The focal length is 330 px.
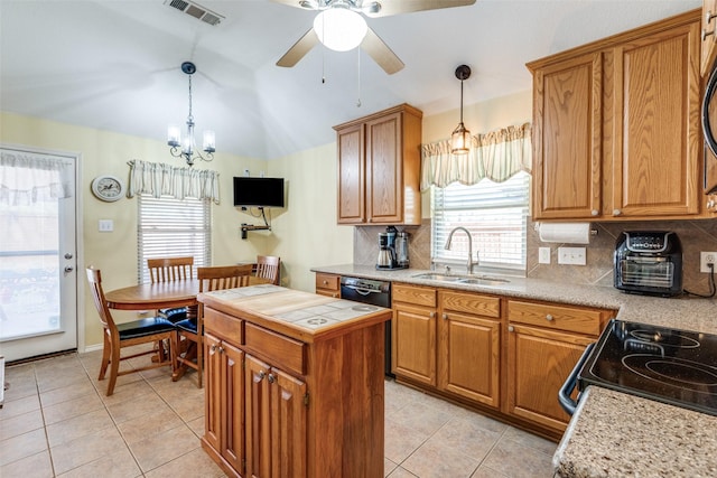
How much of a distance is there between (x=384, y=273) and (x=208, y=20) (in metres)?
2.53

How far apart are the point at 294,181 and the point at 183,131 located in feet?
4.86

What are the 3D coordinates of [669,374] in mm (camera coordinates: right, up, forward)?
(797, -348, 834)

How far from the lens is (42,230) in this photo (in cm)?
326

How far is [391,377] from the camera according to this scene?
2.88m

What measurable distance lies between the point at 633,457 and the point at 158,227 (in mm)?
4601

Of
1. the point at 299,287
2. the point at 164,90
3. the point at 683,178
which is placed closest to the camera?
the point at 683,178

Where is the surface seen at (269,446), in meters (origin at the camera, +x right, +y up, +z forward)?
(-0.38, -0.89, 1.39)

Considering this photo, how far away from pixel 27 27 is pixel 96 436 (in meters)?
3.00

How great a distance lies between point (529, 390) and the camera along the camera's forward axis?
6.69ft

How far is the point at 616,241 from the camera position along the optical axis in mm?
2164

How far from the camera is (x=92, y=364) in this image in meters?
3.17

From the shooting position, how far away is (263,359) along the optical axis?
4.62 feet

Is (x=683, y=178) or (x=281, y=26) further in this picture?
(x=281, y=26)

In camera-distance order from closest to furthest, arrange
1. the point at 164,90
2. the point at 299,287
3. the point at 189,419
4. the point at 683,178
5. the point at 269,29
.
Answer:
the point at 683,178 < the point at 189,419 < the point at 269,29 < the point at 164,90 < the point at 299,287

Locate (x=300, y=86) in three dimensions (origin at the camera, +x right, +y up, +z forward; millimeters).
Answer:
(-593, 1566, 3344)

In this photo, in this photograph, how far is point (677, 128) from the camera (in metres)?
1.74

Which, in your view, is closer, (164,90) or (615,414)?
(615,414)

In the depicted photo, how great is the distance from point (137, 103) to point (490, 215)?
12.2ft

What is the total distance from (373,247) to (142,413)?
2.47 meters

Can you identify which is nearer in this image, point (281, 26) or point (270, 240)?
point (281, 26)

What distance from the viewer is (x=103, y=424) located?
219cm

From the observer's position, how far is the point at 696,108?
168cm
